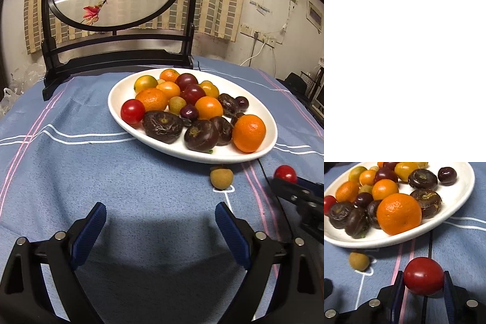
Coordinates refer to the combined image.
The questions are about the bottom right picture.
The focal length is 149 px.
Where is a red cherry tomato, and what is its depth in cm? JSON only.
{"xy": [423, 275], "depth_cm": 10.5}
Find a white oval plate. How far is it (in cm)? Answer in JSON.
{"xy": [462, 170], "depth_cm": 20.5}
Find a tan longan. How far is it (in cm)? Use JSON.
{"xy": [359, 261], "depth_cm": 14.3}
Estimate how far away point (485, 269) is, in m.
0.13
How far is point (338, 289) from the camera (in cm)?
14.4
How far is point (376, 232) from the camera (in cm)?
17.6
